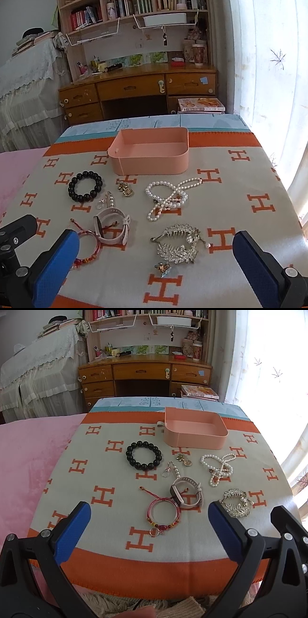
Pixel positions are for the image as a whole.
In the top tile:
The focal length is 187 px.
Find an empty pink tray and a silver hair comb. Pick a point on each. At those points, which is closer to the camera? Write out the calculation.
Empty pink tray: pixel (177, 163), depth ≈ 42.7 cm
Silver hair comb: pixel (178, 242), depth ≈ 30.3 cm
Comparison: 30.3 < 42.7
Answer: silver hair comb
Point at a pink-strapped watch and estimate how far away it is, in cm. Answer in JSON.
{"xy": [113, 226], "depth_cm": 33.8}
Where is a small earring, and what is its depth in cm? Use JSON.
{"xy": [162, 268], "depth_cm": 26.8}
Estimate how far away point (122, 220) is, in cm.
35.0
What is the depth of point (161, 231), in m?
0.32
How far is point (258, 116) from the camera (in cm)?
58.8
